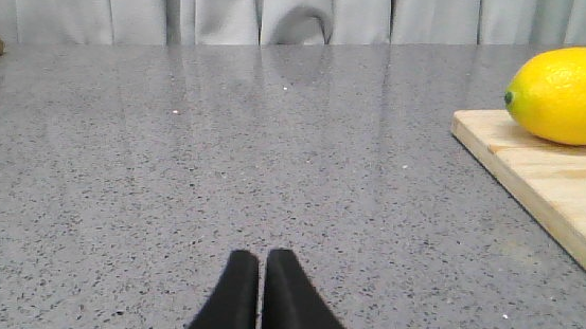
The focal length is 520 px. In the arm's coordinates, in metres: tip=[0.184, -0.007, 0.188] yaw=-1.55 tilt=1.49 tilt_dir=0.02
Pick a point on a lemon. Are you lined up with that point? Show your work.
Lemon: at (552, 96)
Where the gripper would land if lowered vertically: below the picture
Gap right in the picture ≈ 0.184 m
Gap up in the picture ≈ 0.214 m
Picture right, in the arm's axes = (cos(yaw), sin(yaw)) = (cos(-1.55), sin(-1.55)) = (0.021, -1.000)
Picture up, in the arm's axes = (-sin(yaw), cos(yaw)) = (1.000, 0.021)
Move = gap right × picture right + gap up × picture up = 0.184 × (0.021, -1.000) + 0.214 × (1.000, 0.021) = (0.218, -0.180) m
Goal = tip + move = (0.184, -0.007) + (0.218, -0.180) = (0.402, -0.187) m
Length of the move = √(0.218² + (-0.180)²) = 0.283 m
Lined up (within 0.02 m)? 0.283 ≥ 0.02, so no
